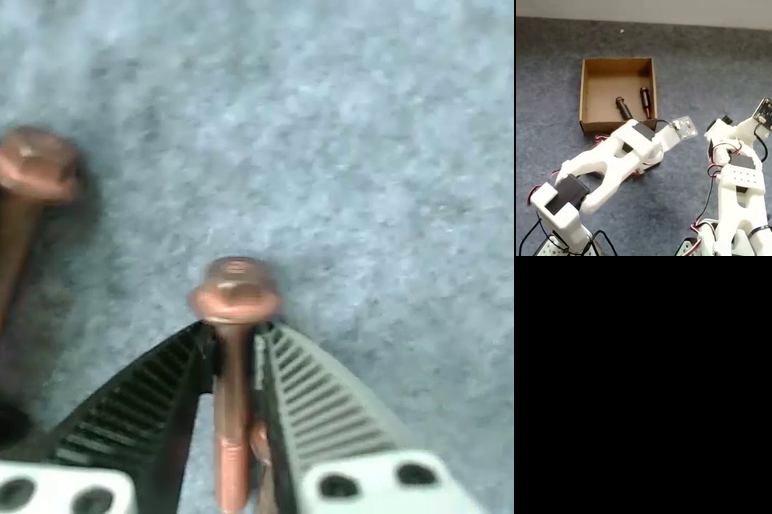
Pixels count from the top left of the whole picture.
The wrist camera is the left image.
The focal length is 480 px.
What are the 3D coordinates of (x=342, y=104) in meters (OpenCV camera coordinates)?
(0.018, -0.032, 0.103)

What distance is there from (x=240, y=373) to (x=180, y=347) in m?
0.016

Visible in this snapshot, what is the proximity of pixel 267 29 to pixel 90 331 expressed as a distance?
0.273ft

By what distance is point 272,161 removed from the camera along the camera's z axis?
10.7 centimetres

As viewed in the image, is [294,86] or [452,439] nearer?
[294,86]

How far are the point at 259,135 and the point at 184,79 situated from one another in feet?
0.065

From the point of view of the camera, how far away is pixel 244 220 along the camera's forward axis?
0.368ft

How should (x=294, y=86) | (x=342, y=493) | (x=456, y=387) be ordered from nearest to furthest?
(x=342, y=493), (x=294, y=86), (x=456, y=387)

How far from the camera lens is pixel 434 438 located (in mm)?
128

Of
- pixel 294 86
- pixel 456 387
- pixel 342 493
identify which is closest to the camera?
pixel 342 493

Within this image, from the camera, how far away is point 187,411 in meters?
0.103

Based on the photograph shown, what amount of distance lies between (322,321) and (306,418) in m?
0.033

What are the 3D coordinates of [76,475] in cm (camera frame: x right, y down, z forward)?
(-2.8, 3.3, 7.3)

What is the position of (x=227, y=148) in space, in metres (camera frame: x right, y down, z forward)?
(-0.007, -0.024, 0.107)

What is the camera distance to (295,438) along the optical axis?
86 millimetres

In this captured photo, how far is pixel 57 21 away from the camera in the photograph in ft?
0.329

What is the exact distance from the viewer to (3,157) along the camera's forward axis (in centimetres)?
9.4

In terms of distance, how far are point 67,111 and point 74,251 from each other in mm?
33

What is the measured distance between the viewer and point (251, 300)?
105 mm

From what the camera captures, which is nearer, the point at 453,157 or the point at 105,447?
the point at 105,447

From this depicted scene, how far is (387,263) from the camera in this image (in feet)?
0.372

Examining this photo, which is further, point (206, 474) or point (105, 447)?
point (206, 474)

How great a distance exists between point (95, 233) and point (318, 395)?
0.064m
